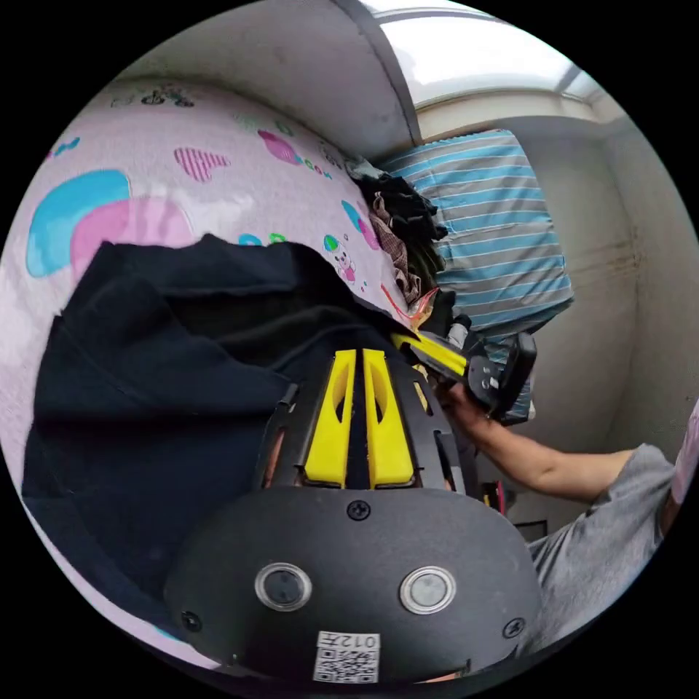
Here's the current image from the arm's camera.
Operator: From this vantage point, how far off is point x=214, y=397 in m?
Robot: 0.170
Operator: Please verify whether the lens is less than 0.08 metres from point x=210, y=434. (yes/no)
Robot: no
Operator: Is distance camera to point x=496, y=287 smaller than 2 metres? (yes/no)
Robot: yes
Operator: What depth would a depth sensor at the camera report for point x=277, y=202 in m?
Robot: 0.348
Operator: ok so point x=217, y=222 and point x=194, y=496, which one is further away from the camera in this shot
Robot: point x=217, y=222
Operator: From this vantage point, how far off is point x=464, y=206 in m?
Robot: 1.051
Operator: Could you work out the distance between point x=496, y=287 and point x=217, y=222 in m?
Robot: 1.582
